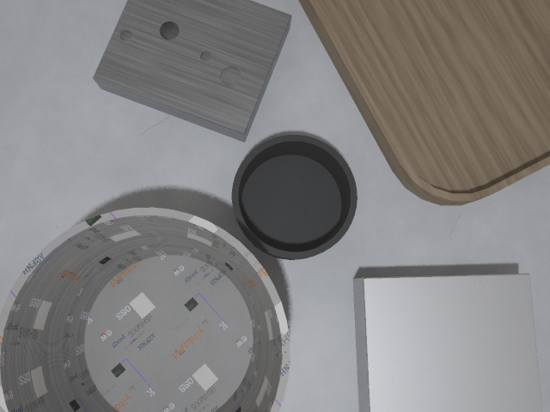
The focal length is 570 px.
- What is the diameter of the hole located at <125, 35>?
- Around 0.01 m.
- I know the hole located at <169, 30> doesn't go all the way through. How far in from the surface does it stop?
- Around 0.02 m.
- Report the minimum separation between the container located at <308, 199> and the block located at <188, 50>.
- Around 0.02 m.
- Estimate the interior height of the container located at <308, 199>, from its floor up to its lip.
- Around 0.04 m.
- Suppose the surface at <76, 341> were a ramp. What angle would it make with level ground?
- Around 79°.
